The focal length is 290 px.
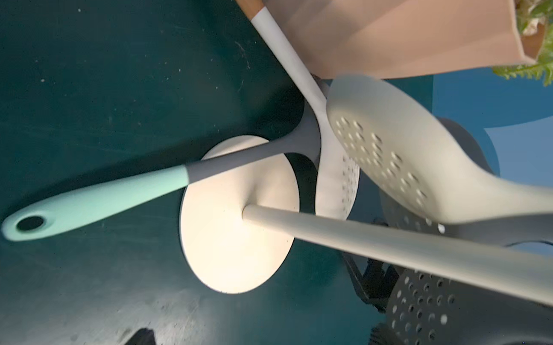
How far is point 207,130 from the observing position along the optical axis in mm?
239

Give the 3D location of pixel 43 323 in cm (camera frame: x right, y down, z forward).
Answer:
(-14.5, 8.7, 17.0)

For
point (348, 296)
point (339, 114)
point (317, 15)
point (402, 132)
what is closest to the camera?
point (402, 132)

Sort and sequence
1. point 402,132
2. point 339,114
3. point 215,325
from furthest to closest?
point 215,325 > point 339,114 > point 402,132

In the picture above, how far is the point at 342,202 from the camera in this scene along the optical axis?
11.35 inches

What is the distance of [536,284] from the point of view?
5.04 inches

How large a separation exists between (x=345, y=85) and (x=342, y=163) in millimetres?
137

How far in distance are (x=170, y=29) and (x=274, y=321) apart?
0.28 m

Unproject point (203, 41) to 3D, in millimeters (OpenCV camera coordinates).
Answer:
(-61, -100, 230)

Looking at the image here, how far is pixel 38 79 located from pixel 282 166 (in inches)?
7.99

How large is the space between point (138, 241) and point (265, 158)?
0.13 meters

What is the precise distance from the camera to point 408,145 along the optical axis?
0.14m

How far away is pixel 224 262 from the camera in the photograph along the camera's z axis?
0.844ft

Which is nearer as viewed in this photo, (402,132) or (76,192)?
(402,132)

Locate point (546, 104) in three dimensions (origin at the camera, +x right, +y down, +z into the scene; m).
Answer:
(0.430, -0.103, 0.480)

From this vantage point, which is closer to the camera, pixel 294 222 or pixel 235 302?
pixel 294 222

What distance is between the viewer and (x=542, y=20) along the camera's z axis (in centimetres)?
21.9

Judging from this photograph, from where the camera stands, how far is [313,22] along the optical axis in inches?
8.64

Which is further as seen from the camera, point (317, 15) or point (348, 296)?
point (348, 296)

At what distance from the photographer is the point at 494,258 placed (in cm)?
14.0

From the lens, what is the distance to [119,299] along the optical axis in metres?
0.20

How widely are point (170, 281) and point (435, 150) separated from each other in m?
0.20

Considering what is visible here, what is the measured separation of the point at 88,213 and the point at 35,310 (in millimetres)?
61
